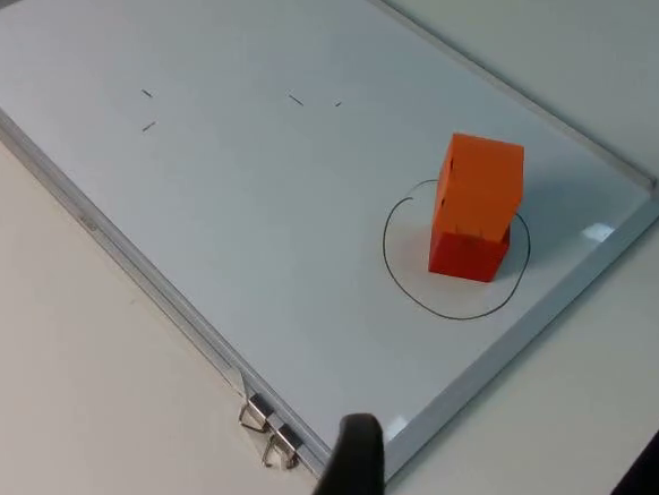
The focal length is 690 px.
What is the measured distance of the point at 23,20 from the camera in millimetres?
692

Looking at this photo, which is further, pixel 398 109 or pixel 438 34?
pixel 438 34

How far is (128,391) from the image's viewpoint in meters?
0.475

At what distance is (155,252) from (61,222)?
0.275ft

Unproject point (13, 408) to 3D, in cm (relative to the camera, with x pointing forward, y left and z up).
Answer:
(46.5, 20.9, -10.6)

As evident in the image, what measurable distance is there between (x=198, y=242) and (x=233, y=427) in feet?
0.501

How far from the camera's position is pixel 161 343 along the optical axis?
0.497m

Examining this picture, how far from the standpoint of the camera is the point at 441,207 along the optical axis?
47.4 cm

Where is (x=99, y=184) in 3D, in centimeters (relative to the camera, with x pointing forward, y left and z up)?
(57.5, 18.8, 5.2)

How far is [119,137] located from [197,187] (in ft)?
0.293

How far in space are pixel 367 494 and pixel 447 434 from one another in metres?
0.397

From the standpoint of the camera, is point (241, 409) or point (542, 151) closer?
point (241, 409)

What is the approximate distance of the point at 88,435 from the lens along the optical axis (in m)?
0.456

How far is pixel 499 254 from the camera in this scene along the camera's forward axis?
0.501 m

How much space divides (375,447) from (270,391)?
380 millimetres

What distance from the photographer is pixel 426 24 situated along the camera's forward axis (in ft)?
2.402

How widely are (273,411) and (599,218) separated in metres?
0.316

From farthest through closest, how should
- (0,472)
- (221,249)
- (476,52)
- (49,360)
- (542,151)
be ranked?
(476,52) → (542,151) → (221,249) → (49,360) → (0,472)

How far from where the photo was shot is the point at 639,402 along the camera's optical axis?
1.589 ft

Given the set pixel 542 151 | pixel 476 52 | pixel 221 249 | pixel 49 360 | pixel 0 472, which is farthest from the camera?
pixel 476 52

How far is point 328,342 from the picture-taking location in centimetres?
49.6

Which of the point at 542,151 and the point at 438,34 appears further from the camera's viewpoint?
the point at 438,34

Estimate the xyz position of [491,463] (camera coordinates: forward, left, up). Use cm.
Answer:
(45.3, -10.7, -14.2)
